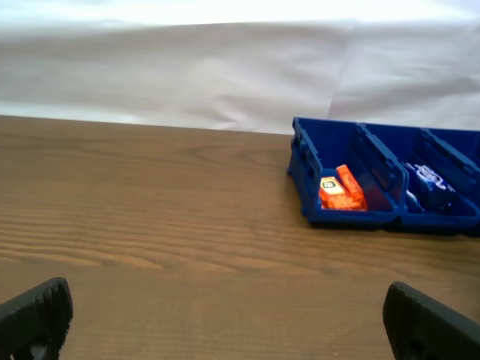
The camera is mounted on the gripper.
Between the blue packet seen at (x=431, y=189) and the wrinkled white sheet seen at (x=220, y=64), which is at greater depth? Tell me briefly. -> The wrinkled white sheet, by depth.
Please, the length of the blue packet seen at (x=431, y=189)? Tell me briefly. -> About 3.5 in, I think.
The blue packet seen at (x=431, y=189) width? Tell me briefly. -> I'd put it at 1.7 in.
